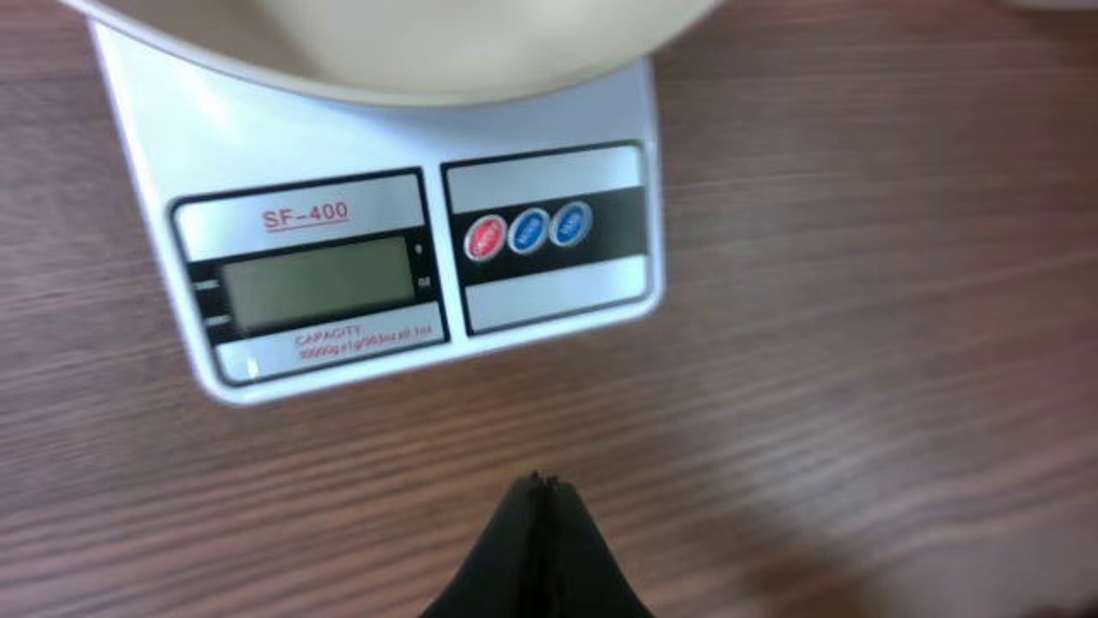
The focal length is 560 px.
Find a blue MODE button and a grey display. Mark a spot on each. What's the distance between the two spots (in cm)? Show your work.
Blue MODE button: pixel (570, 230), depth ≈ 18.3 cm
Grey display: pixel (292, 289), depth ≈ 16.0 cm
Offset across the image ≈ 8.3 cm
Depth offset = 18.3 - 16.0 = 2.3 cm
Straight-line distance = √(offset across the image² + depth offset²) = √(8.3² + 2.3²) = 8.6 cm
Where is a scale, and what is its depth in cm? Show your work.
Pixel: (386, 241)
Edges: (144, 214), (660, 192)
Size in the image = √((660 - 144)² + (214 - 192)²) = 516 px
Actual size ≈ 15.2 cm
Depth = focal length × actual size / size in the image = 560 × 15.2 / 516 = 16.5 cm
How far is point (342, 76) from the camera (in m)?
0.126
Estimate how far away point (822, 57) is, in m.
0.226
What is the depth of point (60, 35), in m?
0.151
